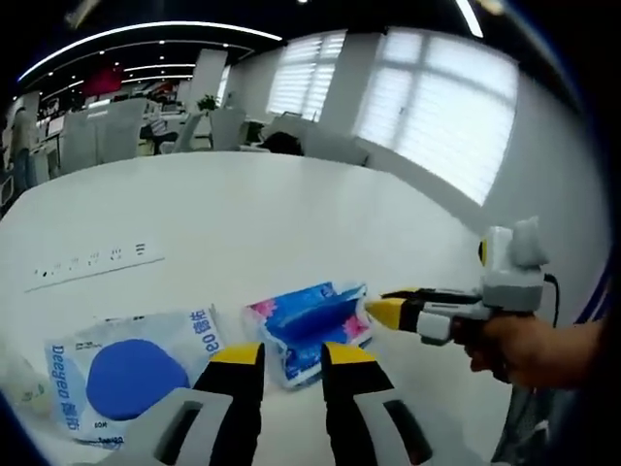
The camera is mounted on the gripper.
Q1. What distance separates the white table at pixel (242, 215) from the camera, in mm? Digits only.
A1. 379

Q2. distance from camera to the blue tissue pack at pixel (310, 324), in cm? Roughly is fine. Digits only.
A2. 19

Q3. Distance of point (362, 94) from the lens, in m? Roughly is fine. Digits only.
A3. 2.19

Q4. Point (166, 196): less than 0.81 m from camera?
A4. Yes

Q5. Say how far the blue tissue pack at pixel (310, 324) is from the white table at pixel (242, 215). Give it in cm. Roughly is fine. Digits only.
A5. 26

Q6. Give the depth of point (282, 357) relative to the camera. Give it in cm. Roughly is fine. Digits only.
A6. 17

